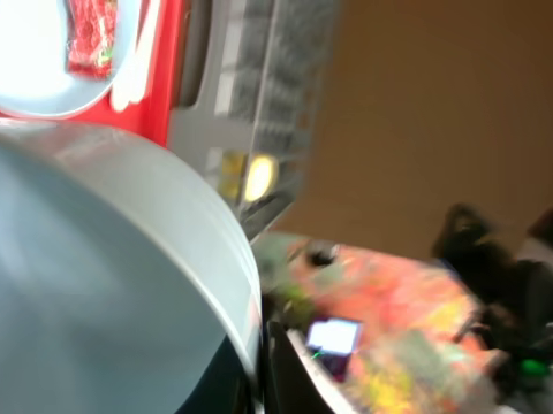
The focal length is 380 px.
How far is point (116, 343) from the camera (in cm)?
13.8
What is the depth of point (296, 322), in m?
2.048
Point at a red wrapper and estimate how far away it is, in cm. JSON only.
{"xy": [86, 62], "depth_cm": 26.4}
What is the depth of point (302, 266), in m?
2.004
